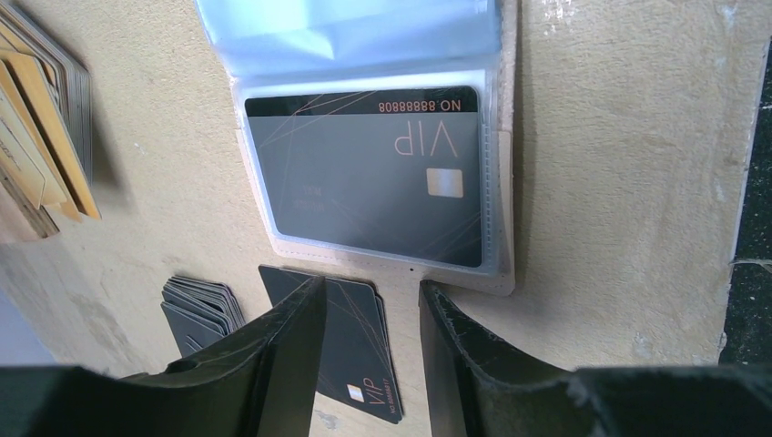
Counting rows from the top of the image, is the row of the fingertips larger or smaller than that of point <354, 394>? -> smaller
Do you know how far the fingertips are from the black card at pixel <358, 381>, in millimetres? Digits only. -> 79
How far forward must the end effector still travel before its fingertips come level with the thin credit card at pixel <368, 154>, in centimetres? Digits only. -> 1.6
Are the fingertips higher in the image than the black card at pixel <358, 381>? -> yes
